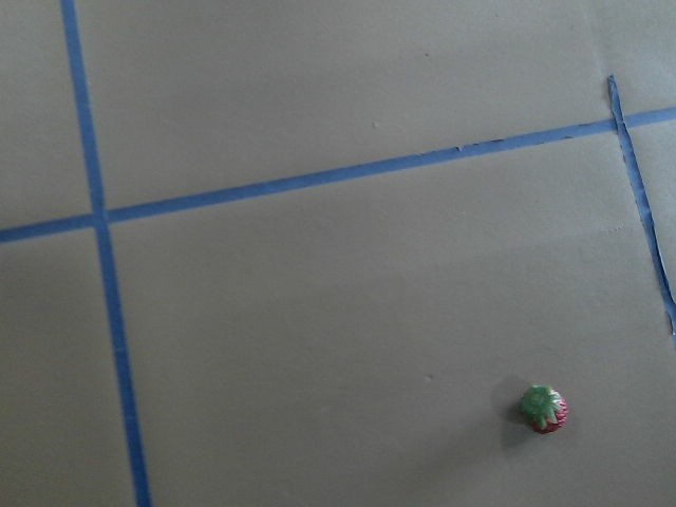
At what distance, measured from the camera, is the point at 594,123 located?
390 mm

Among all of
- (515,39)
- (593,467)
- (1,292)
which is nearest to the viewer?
(1,292)

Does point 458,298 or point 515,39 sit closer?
point 458,298

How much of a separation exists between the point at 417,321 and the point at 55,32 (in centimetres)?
34.0

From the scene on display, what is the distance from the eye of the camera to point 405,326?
14.06 inches

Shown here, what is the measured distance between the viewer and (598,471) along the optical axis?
357mm

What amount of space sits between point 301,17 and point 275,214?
0.156 metres

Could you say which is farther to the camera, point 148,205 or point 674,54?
point 674,54

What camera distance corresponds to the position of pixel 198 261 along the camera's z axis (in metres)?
0.350

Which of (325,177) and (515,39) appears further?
(515,39)

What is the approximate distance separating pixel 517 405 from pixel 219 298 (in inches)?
8.99

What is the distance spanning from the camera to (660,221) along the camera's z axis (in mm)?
385

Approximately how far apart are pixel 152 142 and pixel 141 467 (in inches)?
8.92

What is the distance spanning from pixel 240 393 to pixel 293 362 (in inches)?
1.64

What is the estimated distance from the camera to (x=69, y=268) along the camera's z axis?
0.341 m

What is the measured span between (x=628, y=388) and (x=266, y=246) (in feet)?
0.950

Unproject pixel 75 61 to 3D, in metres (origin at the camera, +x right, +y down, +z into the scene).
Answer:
(-0.192, -0.142, 0.357)

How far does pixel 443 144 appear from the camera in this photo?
0.377m

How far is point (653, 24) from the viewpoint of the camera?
40.6 cm

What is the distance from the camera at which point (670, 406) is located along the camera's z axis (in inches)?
14.48

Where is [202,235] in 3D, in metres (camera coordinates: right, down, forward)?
(-0.098, -0.015, 0.352)

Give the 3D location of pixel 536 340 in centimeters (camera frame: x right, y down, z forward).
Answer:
(14.6, 6.2, 36.4)

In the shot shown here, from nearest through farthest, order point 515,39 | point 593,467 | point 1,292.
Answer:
1. point 1,292
2. point 593,467
3. point 515,39
